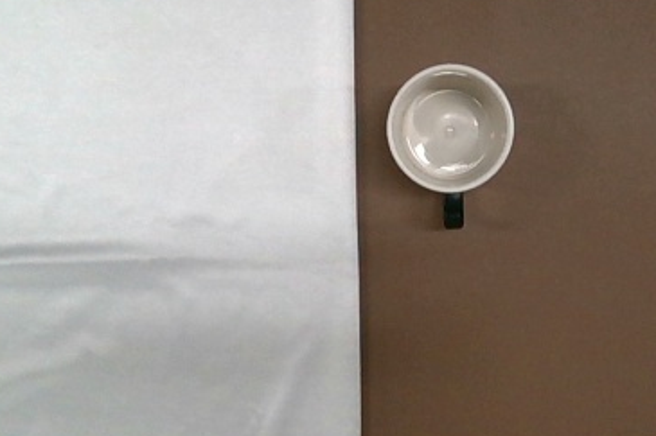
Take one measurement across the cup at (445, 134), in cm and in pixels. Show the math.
Actual size ≈ 10.4 cm
Edge pixels: (416, 181), (484, 74)
Apparent size = sqrt((484 - 416)^2 + (181 - 74)^2) = 127 px
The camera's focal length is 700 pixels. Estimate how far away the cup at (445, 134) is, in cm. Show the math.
Depth = focal length * actual size / apparent size = 700 * 10.4 / 127 = 57.3 cm
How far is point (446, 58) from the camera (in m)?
0.597
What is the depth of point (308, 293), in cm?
62.6
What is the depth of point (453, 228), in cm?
61.2
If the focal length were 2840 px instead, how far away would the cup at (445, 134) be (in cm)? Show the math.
Depth = focal length * actual size / apparent size = 2840 * 10.4 / 127 = 232.6 cm
